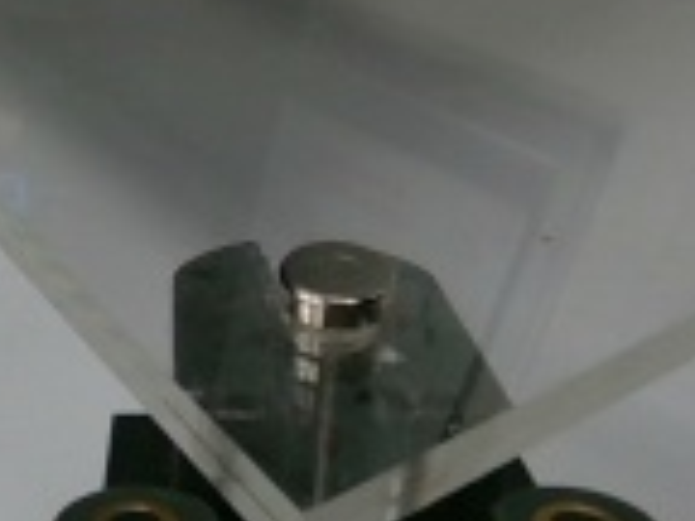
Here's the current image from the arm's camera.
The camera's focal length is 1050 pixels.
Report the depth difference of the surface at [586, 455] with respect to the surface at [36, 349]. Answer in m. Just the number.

-0.03

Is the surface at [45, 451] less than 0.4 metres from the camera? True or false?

true

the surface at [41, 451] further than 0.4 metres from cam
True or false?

false

